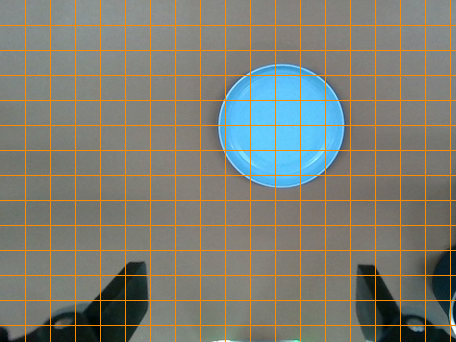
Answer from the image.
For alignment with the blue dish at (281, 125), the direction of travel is right.
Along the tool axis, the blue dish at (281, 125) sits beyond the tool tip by 42.5 centimetres.
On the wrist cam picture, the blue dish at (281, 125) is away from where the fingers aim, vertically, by 3.9 centimetres up.
